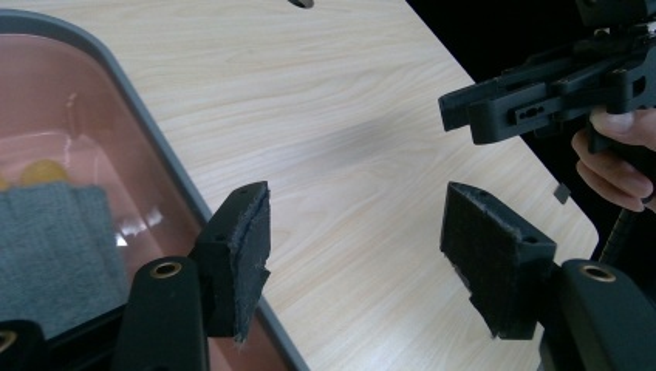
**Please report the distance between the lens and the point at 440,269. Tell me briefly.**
Roughly 0.330 metres from the viewpoint.

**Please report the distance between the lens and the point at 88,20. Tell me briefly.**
Roughly 0.287 metres from the viewpoint.

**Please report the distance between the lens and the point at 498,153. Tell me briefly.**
Roughly 0.486 metres from the viewpoint.

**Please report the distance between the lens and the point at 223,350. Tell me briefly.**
Roughly 0.206 metres from the viewpoint.

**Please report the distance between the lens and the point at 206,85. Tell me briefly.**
Roughly 0.312 metres from the viewpoint.

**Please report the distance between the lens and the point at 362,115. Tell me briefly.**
Roughly 0.391 metres from the viewpoint.

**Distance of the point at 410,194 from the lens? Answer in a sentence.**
It's roughly 0.364 metres from the lens.

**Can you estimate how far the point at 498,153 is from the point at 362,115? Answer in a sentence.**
I get 0.231 metres.

